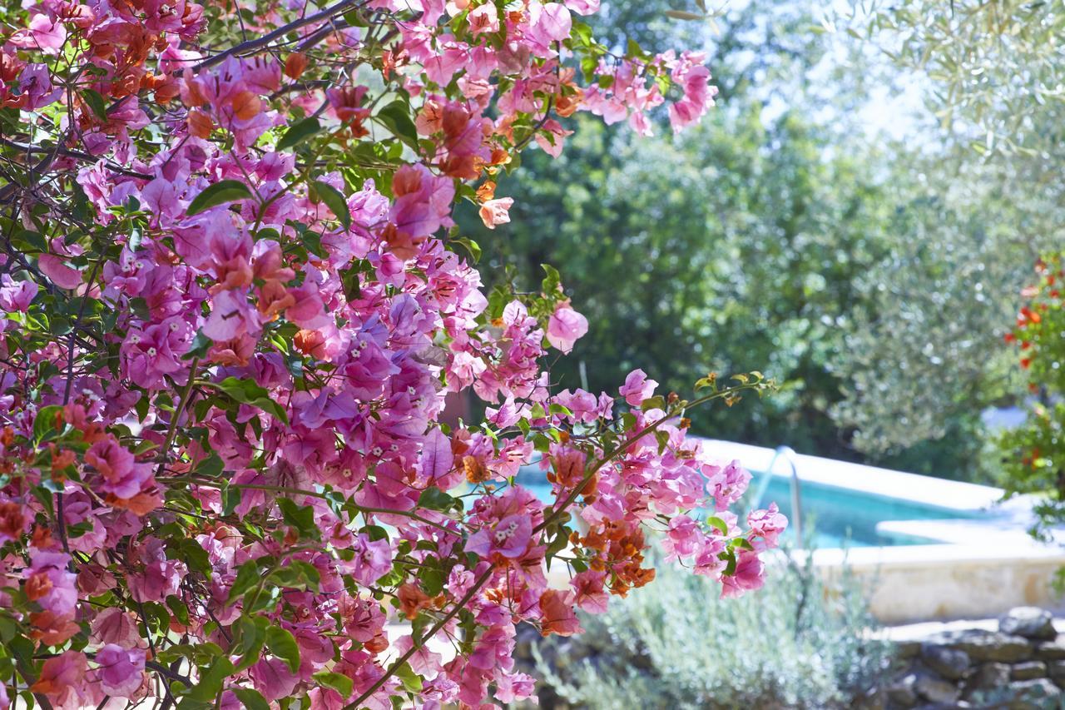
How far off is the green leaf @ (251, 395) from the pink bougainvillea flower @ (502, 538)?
0.171 m
